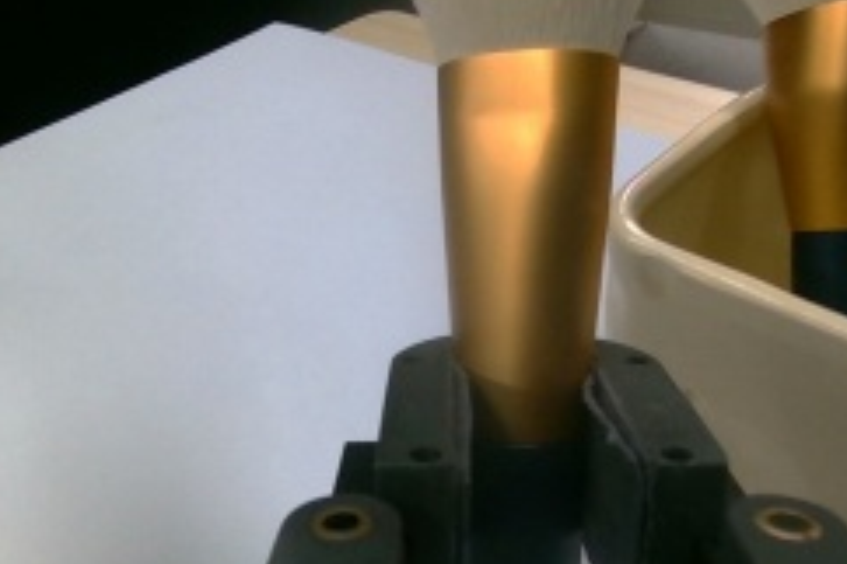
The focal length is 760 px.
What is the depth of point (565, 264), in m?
0.082
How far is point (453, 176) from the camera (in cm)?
8.5
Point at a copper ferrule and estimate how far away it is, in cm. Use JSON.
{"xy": [526, 99], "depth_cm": 7.8}
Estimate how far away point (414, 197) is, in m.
0.373
